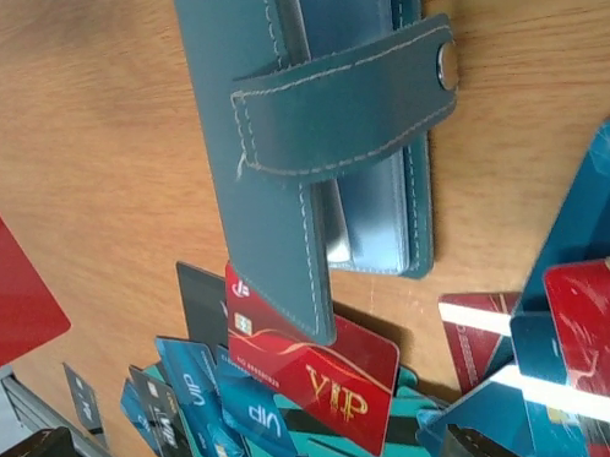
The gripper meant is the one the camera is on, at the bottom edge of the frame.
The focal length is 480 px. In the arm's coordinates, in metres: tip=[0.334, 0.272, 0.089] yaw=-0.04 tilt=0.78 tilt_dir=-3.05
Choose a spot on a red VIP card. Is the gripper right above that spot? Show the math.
Red VIP card: at (339, 381)
Spot straight below the gripper: (442, 299)
Gap right in the image ~ -0.028 m
Gap up in the image ~ -0.048 m
Image right, in the arm's axes = (cos(yaw), sin(yaw)) = (cos(-0.04), sin(-0.04)) = (0.999, -0.040)
Image up, in the arm's axes = (-sin(yaw), cos(yaw)) = (0.040, 0.999)
Move = gap right * image right + gap up * image up = -0.028 * (0.999, -0.040) + (-0.048) * (0.040, 0.999) = (-0.030, -0.047) m
Goal = tip + move = (0.334, 0.272) + (-0.030, -0.047) = (0.304, 0.225) m
Length of the move = sqrt((-0.030)**2 + (-0.047)**2) = 0.056 m
Lined up (within 0.02 m)? 0.056 >= 0.02, so no
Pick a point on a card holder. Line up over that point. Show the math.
Card holder: at (321, 93)
Spot straight below the gripper: (442, 299)
Gap right in the image ~ -0.011 m
Gap up in the image ~ 0.063 m
Image right, in the arm's axes = (cos(yaw), sin(yaw)) = (cos(-0.04), sin(-0.04)) = (0.999, -0.040)
Image up, in the arm's axes = (-sin(yaw), cos(yaw)) = (0.040, 0.999)
Move = gap right * image right + gap up * image up = -0.011 * (0.999, -0.040) + 0.063 * (0.040, 0.999) = (-0.008, 0.063) m
Goal = tip + move = (0.334, 0.272) + (-0.008, 0.063) = (0.326, 0.335) m
Length of the move = sqrt((-0.008)**2 + 0.063**2) = 0.064 m
Lined up before the move (within 0.02 m)? 0.064 >= 0.02, so no
